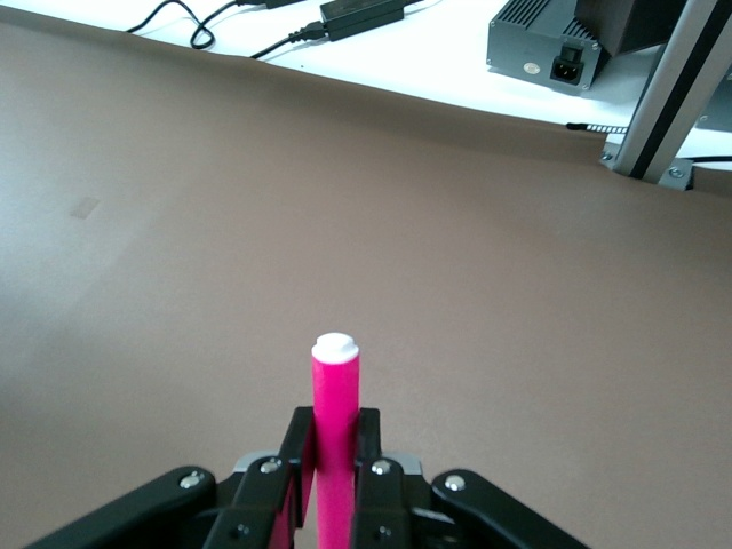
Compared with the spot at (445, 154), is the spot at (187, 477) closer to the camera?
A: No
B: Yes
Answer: B
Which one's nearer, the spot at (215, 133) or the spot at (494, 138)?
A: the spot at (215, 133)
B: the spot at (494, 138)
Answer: B
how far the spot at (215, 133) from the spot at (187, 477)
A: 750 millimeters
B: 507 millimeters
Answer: B
